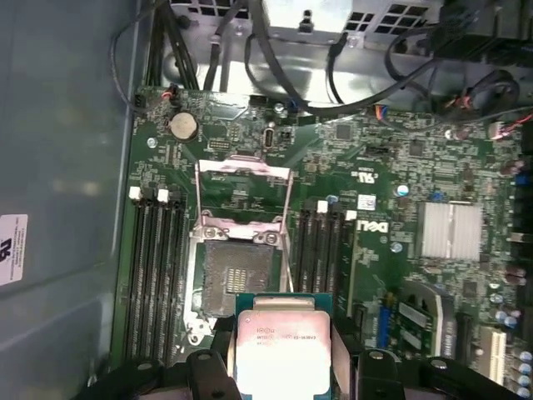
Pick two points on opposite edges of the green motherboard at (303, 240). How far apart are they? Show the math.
Real span ≈ 30.4 cm
Edges: (124, 226), (509, 257)
Apparent span = √((509 − 124)² + (257 − 226)²) = 386 px
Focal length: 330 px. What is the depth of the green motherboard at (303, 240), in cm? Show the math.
Distance from the camera = focal length × real span ÷ apparent span = 330 × 30.4 ÷ 386 = 26.0 cm
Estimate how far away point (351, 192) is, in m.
0.259
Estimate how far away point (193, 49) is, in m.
0.276
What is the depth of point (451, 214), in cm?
25.2
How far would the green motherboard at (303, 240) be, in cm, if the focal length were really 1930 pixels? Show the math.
Distance from the camera = focal length × real span ÷ apparent span = 1930 × 30.4 ÷ 386 = 152.0 cm
